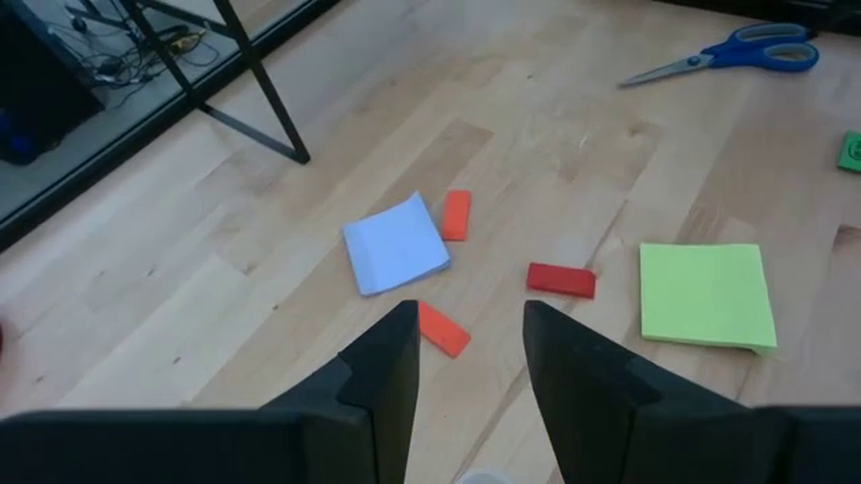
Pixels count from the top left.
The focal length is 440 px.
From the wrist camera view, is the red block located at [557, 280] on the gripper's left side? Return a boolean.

False

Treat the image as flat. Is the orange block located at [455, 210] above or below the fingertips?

Above

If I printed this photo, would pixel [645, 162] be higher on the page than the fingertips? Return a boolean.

True

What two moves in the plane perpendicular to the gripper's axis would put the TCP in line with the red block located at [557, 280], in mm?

right by 81, then down by 79

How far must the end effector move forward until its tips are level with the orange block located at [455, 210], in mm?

267

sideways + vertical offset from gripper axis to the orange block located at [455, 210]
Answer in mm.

right by 7, then down by 44

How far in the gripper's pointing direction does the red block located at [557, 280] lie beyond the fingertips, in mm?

199

